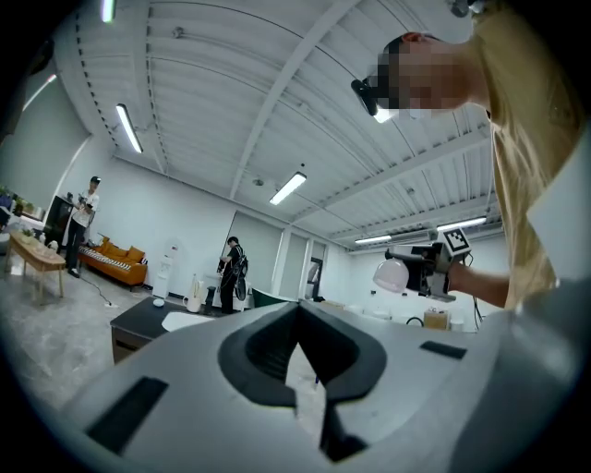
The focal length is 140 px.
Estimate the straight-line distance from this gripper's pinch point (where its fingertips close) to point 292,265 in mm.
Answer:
4337

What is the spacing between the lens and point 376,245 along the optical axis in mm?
4779

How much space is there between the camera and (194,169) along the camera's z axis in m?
2.609

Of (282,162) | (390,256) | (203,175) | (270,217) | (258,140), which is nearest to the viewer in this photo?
(390,256)

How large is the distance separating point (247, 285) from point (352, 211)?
305.2 centimetres

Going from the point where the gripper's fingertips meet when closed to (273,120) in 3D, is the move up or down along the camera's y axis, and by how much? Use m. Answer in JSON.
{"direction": "up", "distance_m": 1.539}

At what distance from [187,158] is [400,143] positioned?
378.3cm

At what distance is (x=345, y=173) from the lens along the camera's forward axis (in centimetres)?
218.0

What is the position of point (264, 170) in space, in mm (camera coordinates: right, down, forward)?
(-615, -1238, 2462)

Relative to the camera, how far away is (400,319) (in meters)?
3.219

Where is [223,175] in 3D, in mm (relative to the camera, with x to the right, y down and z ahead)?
(-1664, -1346, 2783)

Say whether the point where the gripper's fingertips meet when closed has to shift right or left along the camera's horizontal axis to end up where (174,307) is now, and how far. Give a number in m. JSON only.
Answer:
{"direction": "left", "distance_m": 0.762}

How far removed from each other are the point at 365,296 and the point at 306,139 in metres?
5.254

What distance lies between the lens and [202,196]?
3140 mm

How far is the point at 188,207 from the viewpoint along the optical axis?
2.914 m

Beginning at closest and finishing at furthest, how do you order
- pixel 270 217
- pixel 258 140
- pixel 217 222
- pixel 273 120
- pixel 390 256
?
1. pixel 390 256
2. pixel 273 120
3. pixel 258 140
4. pixel 217 222
5. pixel 270 217

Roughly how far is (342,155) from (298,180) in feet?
2.496

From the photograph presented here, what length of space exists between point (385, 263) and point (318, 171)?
2.322 metres

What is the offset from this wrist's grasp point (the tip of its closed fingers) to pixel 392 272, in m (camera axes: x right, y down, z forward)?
(0.195, 0.026, 0.147)

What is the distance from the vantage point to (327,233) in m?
4.989

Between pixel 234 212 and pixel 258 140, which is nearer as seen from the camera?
pixel 258 140

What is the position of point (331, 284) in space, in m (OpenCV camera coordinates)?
(1.265, 1.804, 4.958)

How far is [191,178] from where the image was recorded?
285.3cm

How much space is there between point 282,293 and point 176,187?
160.94 inches

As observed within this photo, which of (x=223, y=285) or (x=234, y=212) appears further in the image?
(x=234, y=212)

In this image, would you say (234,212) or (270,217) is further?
(270,217)

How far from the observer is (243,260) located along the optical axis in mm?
2519
